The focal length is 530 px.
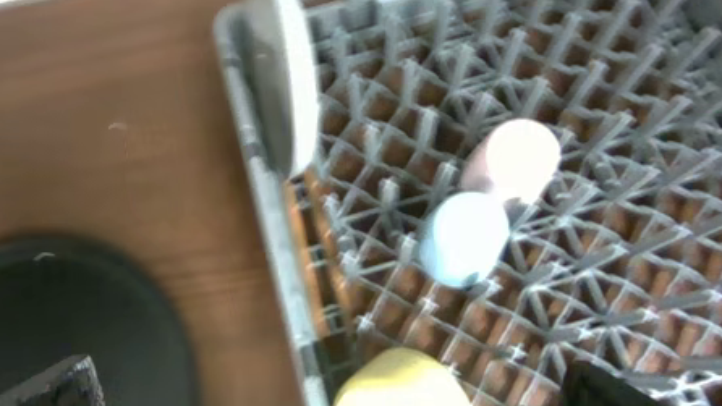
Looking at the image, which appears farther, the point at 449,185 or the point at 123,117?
the point at 123,117

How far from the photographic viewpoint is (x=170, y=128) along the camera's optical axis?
579 millimetres

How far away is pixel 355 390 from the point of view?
406 millimetres

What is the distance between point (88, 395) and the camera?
0.09m

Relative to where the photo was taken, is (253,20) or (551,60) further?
(551,60)

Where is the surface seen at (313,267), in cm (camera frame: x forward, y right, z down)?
(50.8, -4.7, 6.2)

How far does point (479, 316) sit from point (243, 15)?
0.37 m

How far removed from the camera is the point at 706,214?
1.723 feet

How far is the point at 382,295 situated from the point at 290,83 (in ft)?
0.72

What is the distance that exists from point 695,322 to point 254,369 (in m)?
0.40

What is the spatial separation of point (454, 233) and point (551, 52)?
0.853 feet

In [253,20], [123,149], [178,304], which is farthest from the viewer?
[123,149]

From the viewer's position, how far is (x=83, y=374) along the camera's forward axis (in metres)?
0.09

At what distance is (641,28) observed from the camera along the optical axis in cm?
58.1

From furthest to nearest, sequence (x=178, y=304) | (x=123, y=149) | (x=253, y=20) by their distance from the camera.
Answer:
1. (x=123, y=149)
2. (x=178, y=304)
3. (x=253, y=20)

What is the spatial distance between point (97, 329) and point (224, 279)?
0.14 meters

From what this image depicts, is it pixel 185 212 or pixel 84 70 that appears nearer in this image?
pixel 185 212

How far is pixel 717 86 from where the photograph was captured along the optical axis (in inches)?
21.94

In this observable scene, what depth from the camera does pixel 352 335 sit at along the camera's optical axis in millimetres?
492

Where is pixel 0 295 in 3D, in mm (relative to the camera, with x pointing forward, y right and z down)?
(525, -378, 97)

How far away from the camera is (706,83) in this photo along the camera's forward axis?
0.56 metres

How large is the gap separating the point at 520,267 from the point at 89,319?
0.43 metres

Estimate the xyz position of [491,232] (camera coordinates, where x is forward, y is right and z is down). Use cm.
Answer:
(42.1, 10.1, 2.3)
